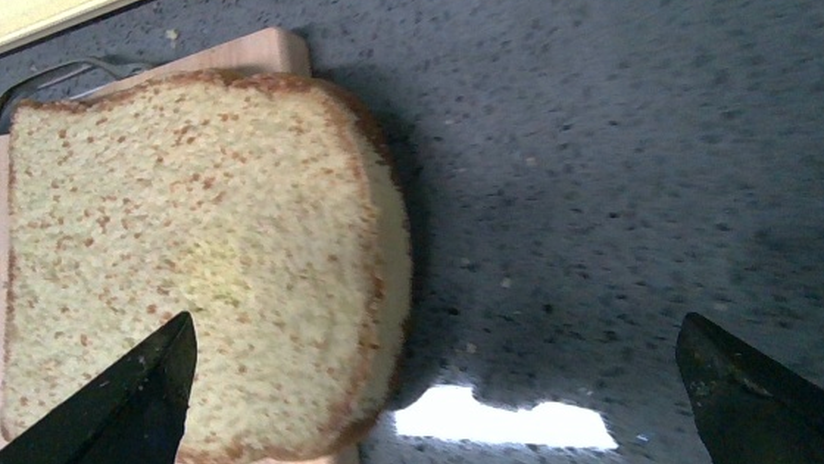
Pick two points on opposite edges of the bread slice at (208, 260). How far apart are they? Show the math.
True size ≈ 10.3 cm
Edge pixels: (202, 463), (215, 73)
Apparent size = √((215 - 202)² + (463 - 73)²) = 390 px
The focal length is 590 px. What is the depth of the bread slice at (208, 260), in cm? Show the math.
Distance from the camera = focal length · true size / apparent size = 590 · 10.3 / 390 = 15.6 cm
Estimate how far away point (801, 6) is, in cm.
12.9
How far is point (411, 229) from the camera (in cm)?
16.5
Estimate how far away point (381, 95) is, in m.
0.173
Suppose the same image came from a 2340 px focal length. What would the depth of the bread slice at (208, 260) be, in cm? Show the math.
Distance from the camera = focal length · true size / apparent size = 2340 · 10.3 / 390 = 61.8 cm
